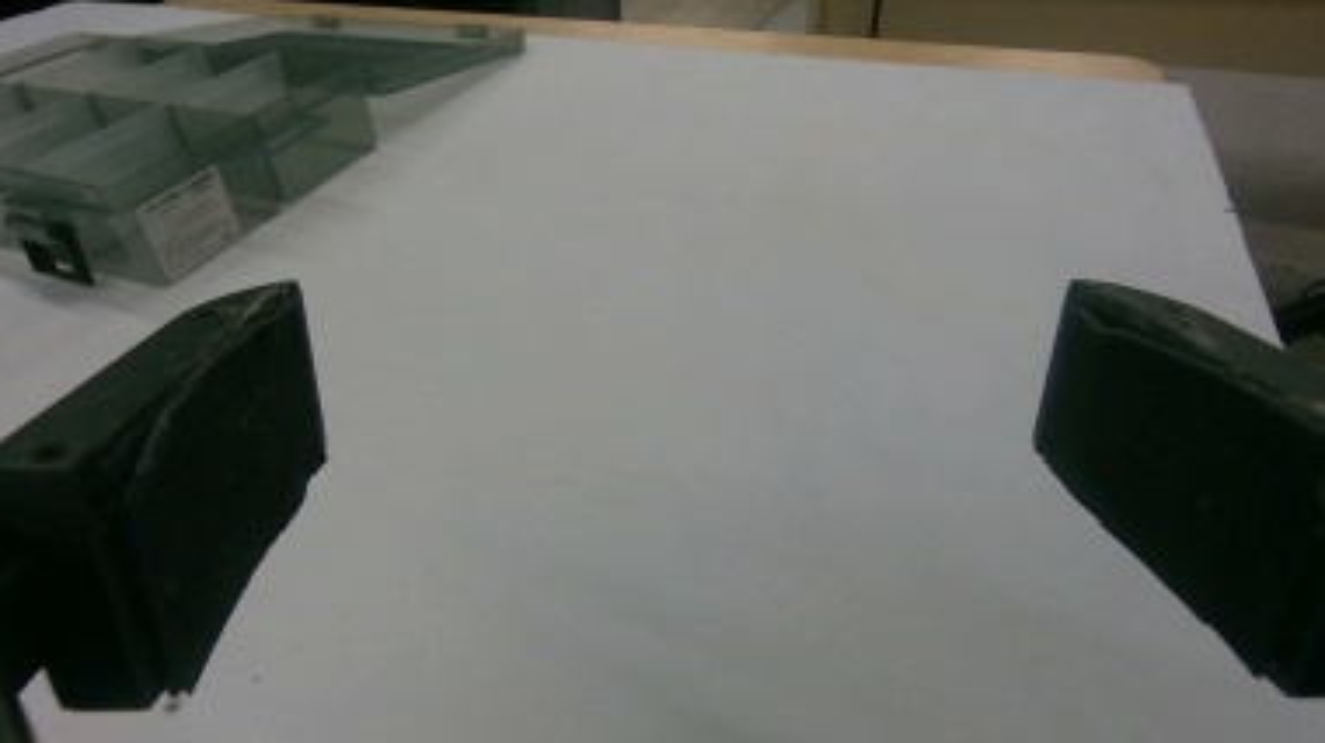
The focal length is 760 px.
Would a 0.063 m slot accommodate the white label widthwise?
Yep
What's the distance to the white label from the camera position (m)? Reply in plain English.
Looks like 0.275 m.
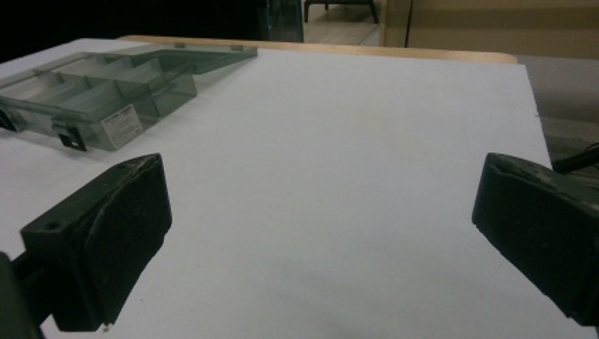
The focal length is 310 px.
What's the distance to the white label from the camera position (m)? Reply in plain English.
Looks like 0.283 m.
